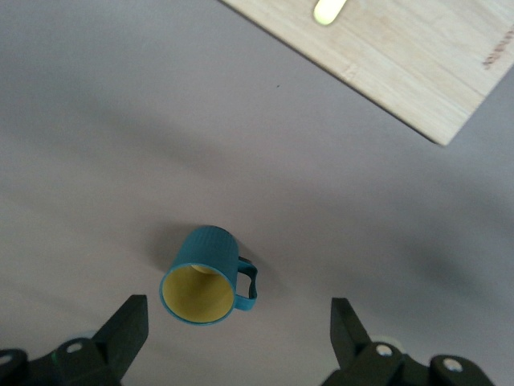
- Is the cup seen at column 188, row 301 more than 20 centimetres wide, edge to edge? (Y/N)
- N
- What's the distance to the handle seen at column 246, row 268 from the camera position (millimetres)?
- Roughly 424 millimetres.
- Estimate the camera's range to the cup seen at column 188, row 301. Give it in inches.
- 15 inches or so.
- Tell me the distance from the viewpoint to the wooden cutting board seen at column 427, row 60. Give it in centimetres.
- It's roughly 33 centimetres from the lens.
